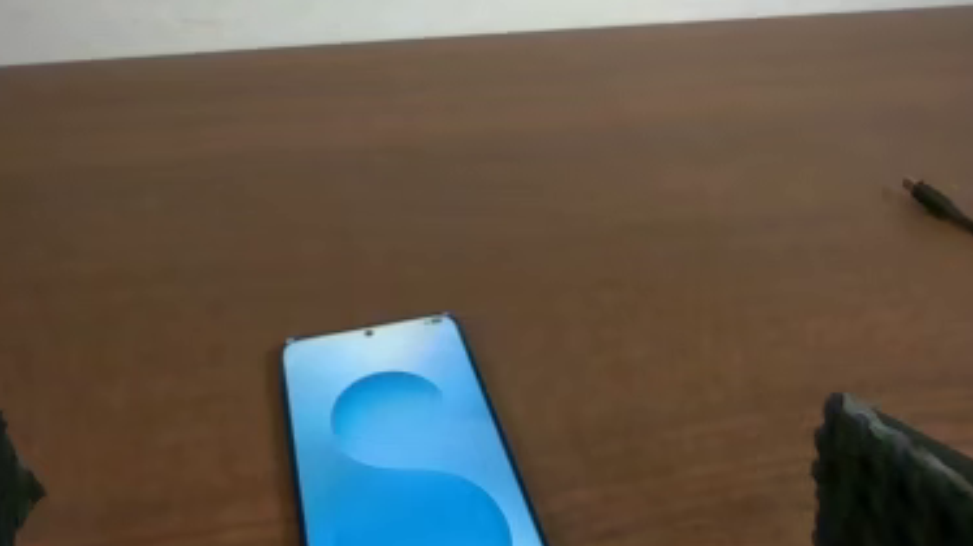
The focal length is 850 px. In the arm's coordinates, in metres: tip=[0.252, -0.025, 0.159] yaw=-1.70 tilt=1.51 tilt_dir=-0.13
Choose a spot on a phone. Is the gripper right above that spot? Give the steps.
Phone: at (404, 492)
Where the gripper would land: below the picture
Gap right in the picture ≈ -0.007 m
Gap up in the picture ≈ 0.122 m
Picture right, in the arm's axes = (cos(yaw), sin(yaw)) = (cos(-1.70), sin(-1.70)) = (-0.129, -0.992)
Picture up, in the arm's axes = (-sin(yaw), cos(yaw)) = (0.992, -0.129)
Move = gap right * picture right + gap up * picture up = -0.007 * (-0.129, -0.992) + 0.122 * (0.992, -0.129) = (0.122, -0.009) m
Target = tip + move = (0.252, -0.025) + (0.122, -0.009) = (0.374, -0.034) m
Distance to move = sqrt(0.122^2 + (-0.009)^2) = 0.122 m
Lined up (within 0.02 m)? 0.122 >= 0.02, so no
